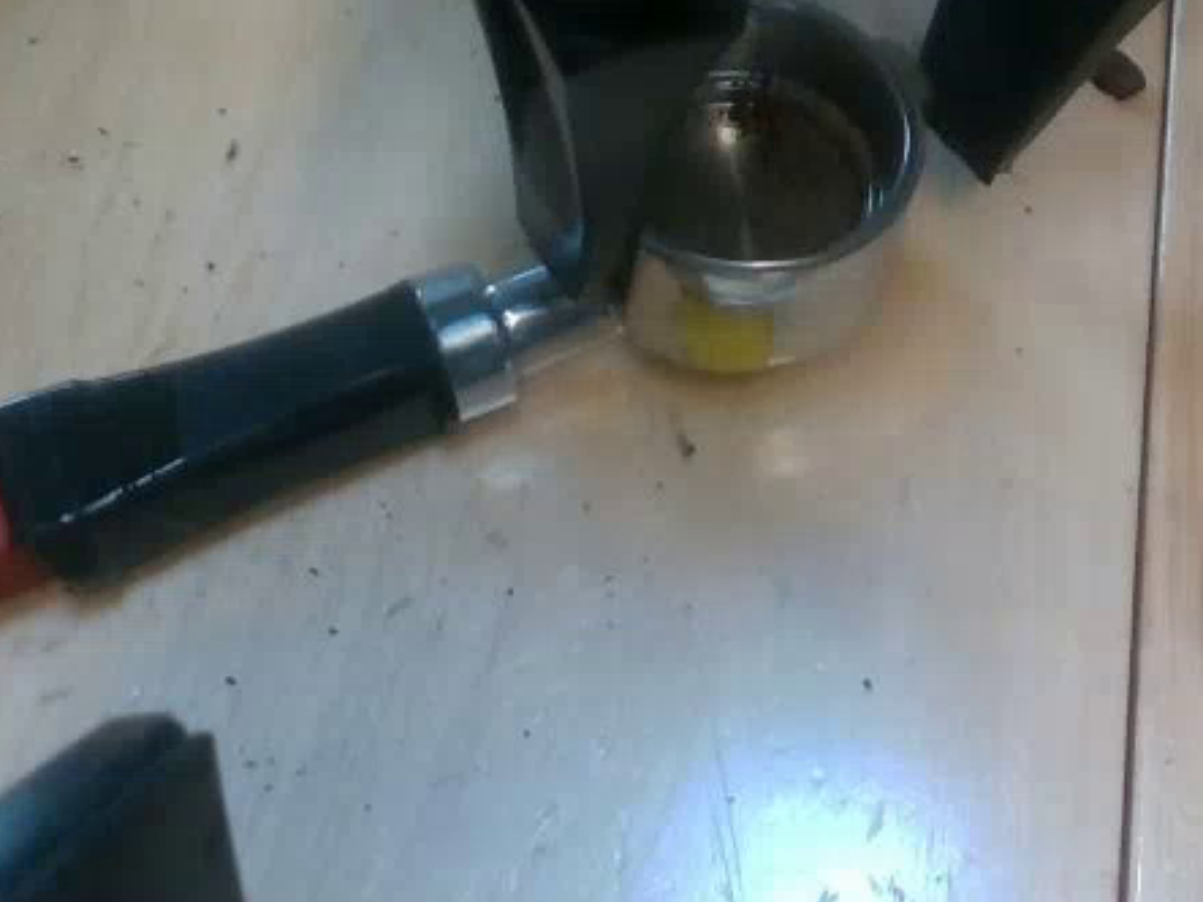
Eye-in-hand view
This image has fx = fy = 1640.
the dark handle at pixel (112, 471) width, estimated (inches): 1
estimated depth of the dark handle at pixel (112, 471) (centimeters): 26
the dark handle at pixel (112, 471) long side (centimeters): 7
